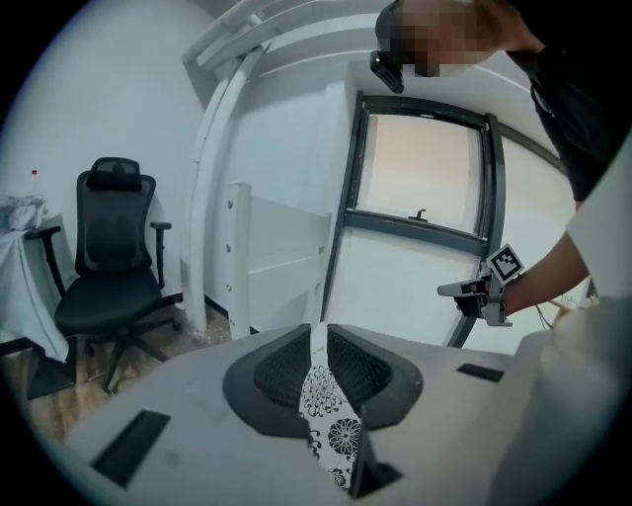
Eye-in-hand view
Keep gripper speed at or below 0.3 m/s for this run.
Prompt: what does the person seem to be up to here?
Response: Working with a wrist-worn or hand-held device

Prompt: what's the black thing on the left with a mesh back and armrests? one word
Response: Chair

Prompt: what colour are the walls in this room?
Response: White

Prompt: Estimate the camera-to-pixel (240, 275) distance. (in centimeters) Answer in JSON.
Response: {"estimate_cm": 20.6}

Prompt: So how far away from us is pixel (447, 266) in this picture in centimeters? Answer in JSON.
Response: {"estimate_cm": 68.5}

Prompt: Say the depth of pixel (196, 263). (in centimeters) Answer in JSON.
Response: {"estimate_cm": 68.9}

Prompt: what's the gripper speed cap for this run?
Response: The gripper speed cap is 0.3 m/s.

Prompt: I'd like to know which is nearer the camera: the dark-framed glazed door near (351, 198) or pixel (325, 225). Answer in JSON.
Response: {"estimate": "pixel (325, 225)"}

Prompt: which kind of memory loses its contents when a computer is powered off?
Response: Volatile memory, such as RAM

